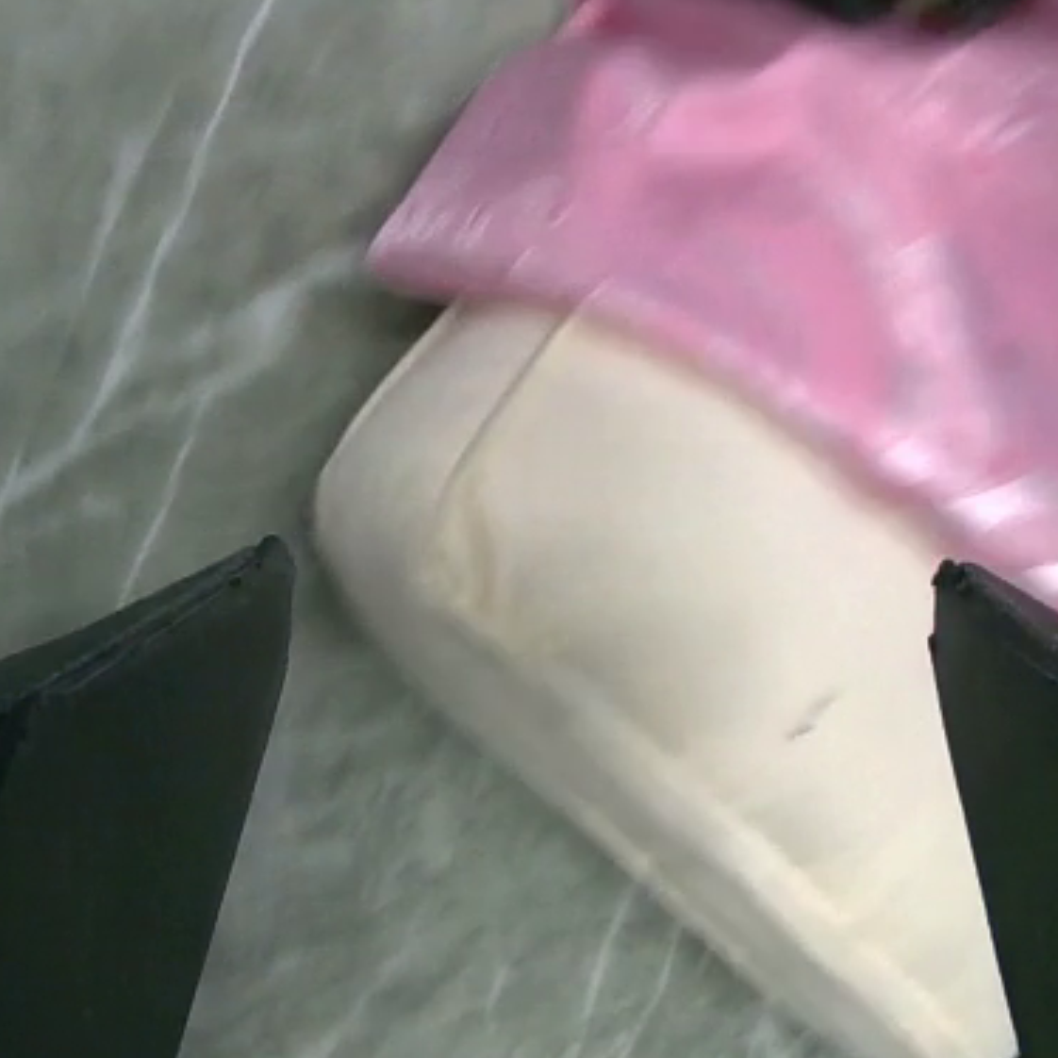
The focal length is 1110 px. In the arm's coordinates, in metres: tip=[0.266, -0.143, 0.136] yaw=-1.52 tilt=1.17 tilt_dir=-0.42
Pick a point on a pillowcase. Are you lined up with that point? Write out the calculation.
Pillowcase: at (943, 244)
Where the gripper would land, going straight down: (198, 557)
Offset right in the picture ≈ 0.142 m
Offset up in the picture ≈ 0.080 m
Picture right, in the arm's axes = (cos(yaw), sin(yaw)) = (cos(-1.52), sin(-1.52)) = (0.051, -0.999)
Picture up, in the arm's axes = (-sin(yaw), cos(yaw)) = (0.999, 0.051)
Move = offset right × picture right + offset up × picture up = 0.142 × (0.051, -0.999) + 0.080 × (0.999, 0.051) = (0.087, -0.138) m
Goal = tip + move = (0.266, -0.143) + (0.087, -0.138) = (0.353, -0.281) m
Length of the move = √(0.087² + (-0.138)²) = 0.163 m
Lined up (within 0.02 m)? 0.163 ≥ 0.02, so no
